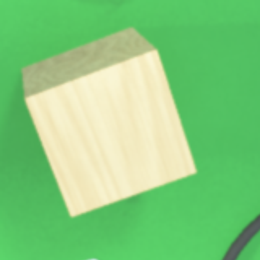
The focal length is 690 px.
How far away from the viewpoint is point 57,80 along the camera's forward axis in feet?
0.858

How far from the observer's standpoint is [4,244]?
1.067ft

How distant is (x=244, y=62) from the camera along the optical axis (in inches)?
12.52

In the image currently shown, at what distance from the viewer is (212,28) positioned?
1.019 feet

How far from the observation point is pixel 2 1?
0.291 metres

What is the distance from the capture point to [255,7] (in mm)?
311
